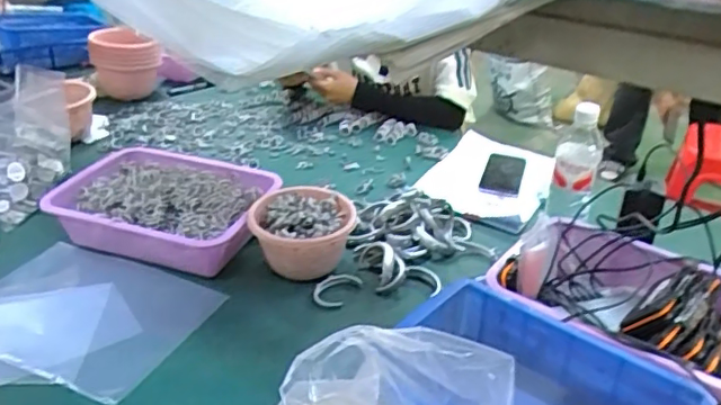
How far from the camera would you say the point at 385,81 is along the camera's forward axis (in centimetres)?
143.8

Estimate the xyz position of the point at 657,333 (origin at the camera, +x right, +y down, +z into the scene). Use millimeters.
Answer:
(326, 144, 704)

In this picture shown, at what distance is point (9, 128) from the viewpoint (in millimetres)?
1032

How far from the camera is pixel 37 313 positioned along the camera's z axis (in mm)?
818

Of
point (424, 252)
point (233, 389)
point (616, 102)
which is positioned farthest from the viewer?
point (616, 102)

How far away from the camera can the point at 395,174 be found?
1157 mm

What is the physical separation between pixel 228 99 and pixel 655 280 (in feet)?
3.079

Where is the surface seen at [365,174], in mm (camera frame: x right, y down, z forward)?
(9, -51, 1174)

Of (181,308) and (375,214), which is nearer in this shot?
(181,308)

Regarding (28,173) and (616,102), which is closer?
(28,173)

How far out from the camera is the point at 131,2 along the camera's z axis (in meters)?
0.397

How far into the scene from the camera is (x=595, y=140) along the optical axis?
930 mm

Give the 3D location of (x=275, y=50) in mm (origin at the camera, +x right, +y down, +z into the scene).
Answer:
(-50, -90, 378)

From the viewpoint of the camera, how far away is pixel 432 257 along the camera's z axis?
95.0 cm

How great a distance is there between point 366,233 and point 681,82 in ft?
2.158

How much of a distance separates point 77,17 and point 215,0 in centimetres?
141.2

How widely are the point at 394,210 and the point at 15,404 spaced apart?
549mm

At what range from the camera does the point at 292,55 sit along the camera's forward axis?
383mm

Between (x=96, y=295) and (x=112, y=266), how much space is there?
82 millimetres

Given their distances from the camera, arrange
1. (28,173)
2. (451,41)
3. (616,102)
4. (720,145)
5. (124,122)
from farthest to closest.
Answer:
(616,102) > (720,145) > (124,122) > (28,173) > (451,41)

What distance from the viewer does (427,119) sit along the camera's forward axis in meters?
1.332

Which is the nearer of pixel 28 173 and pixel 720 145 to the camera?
pixel 28 173

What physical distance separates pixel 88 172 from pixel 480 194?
656mm
